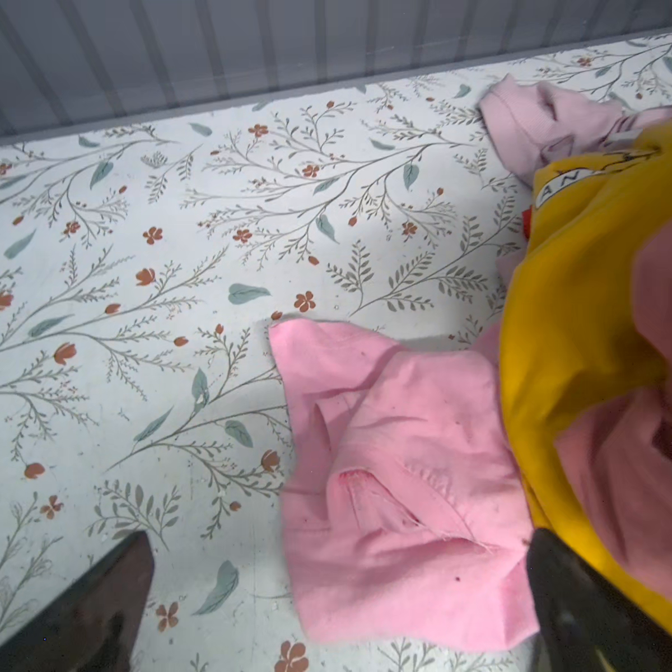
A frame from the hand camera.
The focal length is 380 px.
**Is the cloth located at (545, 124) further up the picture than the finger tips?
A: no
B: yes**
B: yes

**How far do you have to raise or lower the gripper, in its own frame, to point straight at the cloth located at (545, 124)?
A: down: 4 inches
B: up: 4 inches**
B: up: 4 inches

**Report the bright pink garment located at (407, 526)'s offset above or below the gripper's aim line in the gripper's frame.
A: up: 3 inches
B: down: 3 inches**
B: down: 3 inches

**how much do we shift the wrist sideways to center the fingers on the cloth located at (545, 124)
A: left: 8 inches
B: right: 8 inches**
B: right: 8 inches

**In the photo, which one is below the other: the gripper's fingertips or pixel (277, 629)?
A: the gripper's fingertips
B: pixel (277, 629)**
B: pixel (277, 629)

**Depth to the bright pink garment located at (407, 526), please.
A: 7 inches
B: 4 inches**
A: 7 inches

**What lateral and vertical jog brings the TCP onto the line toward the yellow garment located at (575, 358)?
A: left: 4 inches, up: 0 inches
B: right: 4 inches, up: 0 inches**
B: right: 4 inches, up: 0 inches

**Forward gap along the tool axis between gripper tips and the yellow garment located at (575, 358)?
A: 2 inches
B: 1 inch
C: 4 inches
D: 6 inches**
C: 4 inches

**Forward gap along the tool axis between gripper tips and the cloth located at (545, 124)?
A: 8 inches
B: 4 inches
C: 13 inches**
C: 13 inches

